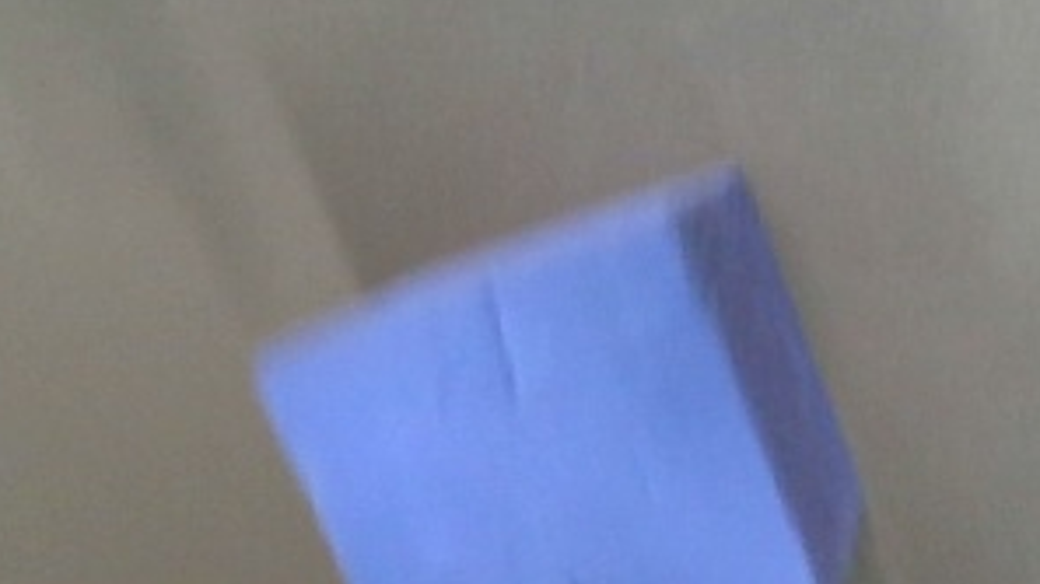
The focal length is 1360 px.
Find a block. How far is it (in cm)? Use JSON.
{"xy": [569, 449], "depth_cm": 17.6}
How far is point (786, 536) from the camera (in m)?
0.174
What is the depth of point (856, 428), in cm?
22.7
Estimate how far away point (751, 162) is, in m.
0.219
